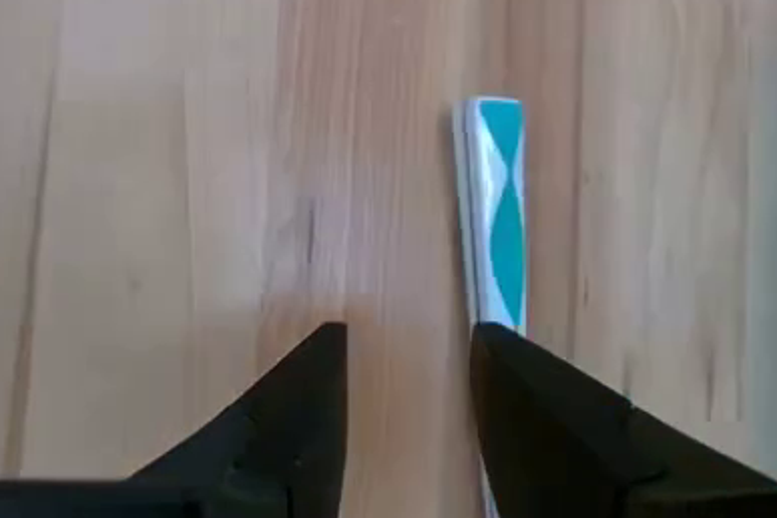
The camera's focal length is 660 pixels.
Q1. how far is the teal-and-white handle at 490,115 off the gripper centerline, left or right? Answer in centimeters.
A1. 2.1 right

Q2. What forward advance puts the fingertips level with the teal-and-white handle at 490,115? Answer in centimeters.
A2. 5.2

